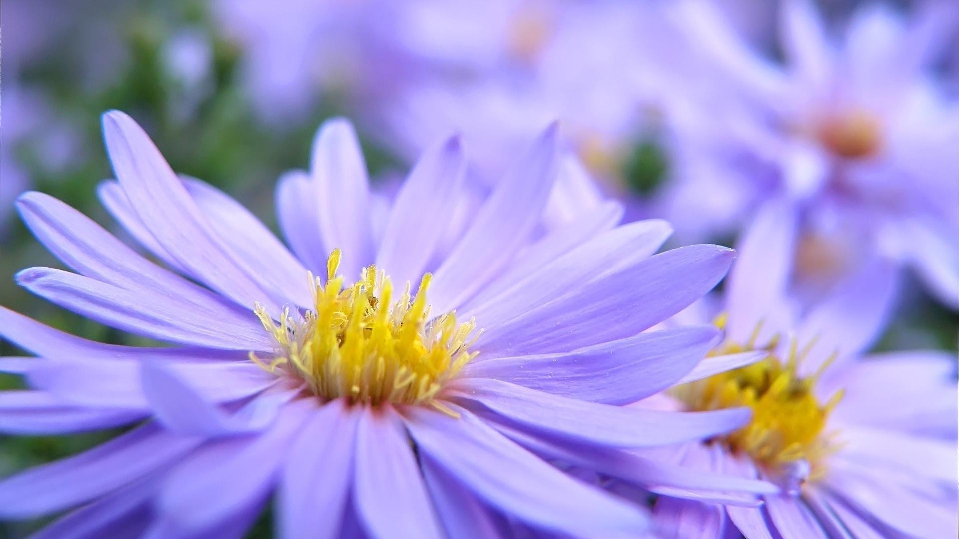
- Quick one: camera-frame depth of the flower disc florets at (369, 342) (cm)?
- Around 6.8 cm.
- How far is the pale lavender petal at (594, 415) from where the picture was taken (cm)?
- I'd say 6.2 cm.
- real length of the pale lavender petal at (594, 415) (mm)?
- close to 13 mm
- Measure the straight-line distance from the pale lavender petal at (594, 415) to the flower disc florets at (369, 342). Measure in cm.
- ~1.3 cm
